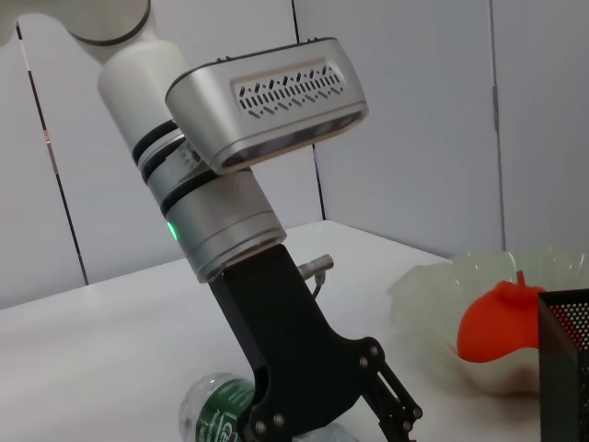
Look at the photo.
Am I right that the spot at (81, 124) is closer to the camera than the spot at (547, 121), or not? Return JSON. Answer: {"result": false}
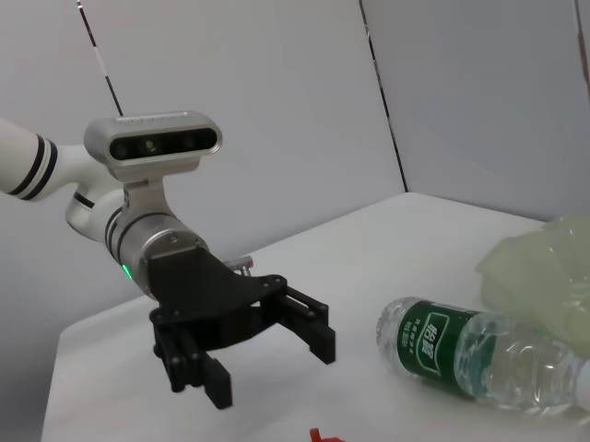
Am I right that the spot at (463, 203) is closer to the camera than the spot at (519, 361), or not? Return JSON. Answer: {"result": false}
